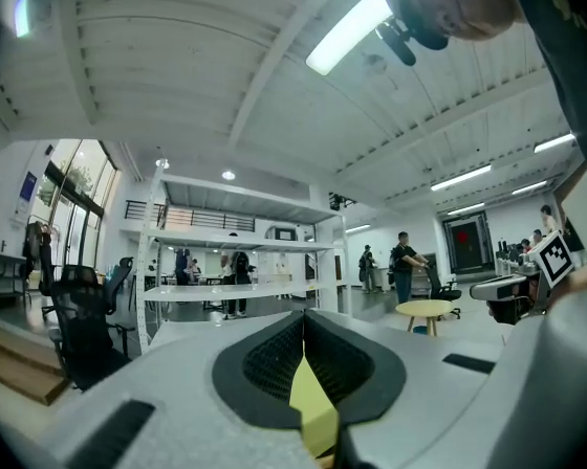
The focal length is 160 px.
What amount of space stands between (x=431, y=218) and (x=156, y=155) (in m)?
8.951

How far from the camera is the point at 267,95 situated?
1350 millimetres

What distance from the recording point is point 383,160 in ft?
6.935

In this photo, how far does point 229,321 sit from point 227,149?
2.063 meters

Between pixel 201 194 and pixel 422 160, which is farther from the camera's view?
pixel 422 160

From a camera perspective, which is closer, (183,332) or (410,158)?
(183,332)

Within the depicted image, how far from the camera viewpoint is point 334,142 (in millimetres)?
2087

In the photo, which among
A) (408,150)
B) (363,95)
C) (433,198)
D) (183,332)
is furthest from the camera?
(433,198)

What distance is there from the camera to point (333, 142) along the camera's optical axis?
6.847 ft

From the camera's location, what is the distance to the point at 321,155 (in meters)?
2.373

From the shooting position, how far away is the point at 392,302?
3462mm

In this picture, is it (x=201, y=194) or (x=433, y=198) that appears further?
(x=433, y=198)

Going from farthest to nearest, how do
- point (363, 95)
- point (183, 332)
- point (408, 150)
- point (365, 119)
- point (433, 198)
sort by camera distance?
point (433, 198) → point (408, 150) → point (365, 119) → point (363, 95) → point (183, 332)

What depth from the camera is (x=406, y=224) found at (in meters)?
4.301

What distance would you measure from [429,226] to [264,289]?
4.957m

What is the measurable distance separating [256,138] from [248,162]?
355 mm

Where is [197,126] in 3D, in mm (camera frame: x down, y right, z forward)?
(-1386, -1235, 1624)

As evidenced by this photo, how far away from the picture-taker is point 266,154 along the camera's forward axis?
2166 millimetres

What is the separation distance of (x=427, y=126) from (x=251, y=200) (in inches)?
94.52

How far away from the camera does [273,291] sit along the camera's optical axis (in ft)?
4.241

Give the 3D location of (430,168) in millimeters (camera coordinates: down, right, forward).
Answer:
(-1319, 2695, 2399)

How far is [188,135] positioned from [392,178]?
3699 mm

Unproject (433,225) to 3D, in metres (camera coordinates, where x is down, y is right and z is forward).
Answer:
(-0.254, 4.064, 3.704)
